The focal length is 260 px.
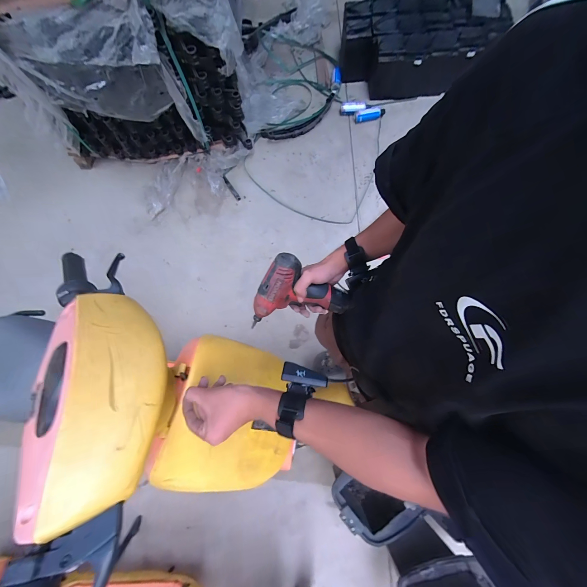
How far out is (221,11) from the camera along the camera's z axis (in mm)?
804

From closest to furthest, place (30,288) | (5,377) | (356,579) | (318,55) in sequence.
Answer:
(5,377) < (356,579) < (30,288) < (318,55)

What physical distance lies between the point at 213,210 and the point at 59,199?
790mm

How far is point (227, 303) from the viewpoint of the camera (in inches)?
55.09

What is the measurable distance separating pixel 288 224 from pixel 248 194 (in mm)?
314

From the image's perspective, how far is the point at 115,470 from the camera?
28.2 cm

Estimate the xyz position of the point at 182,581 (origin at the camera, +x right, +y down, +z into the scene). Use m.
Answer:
(-0.396, 1.031, 0.944)

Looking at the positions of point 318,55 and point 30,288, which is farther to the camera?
point 318,55

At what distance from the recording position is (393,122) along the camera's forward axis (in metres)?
1.446

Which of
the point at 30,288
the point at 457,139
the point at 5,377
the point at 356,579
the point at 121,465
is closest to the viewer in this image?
the point at 457,139

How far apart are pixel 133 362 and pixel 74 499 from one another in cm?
13.9

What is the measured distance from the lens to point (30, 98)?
947 mm

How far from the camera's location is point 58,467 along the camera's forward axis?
10.20 inches

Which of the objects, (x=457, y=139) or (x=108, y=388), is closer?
(x=457, y=139)

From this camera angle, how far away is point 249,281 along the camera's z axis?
1.422 meters

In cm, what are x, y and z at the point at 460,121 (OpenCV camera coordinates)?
(13.5, -13.8, 20.9)

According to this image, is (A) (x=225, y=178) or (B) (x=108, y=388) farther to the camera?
(A) (x=225, y=178)

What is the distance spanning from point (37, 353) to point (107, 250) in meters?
0.897

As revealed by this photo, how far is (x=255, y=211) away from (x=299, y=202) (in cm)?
25.9

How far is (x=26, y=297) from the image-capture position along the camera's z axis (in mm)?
1284

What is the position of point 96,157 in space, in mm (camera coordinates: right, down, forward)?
(-1080, -748, 1451)

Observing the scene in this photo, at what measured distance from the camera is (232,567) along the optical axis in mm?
1117

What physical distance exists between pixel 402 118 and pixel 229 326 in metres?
1.477
